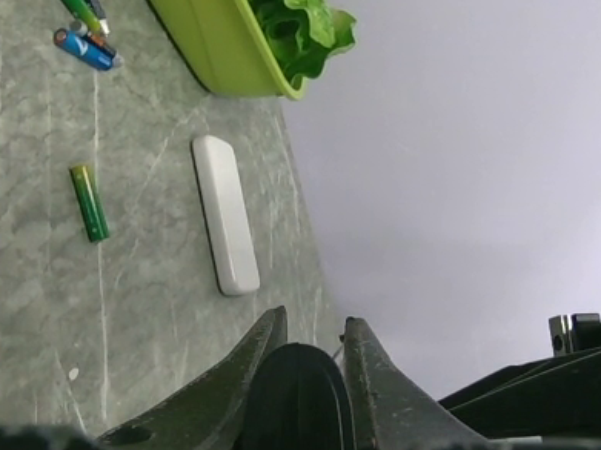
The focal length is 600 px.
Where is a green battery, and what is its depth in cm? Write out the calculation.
Pixel: (85, 181)
Edge pixels: (79, 164), (100, 239)
Size in pixels = √((100 − 79)² + (239 − 164)²) = 78 px
Actual size ≈ 4.4 cm
Depth = focal length × actual size / size in pixels = 600 × 4.4 / 78 = 33.8 cm
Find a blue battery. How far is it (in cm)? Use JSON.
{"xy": [63, 37], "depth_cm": 34.5}
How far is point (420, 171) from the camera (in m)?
0.795
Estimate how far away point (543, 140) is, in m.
0.759
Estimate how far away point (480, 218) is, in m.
0.791
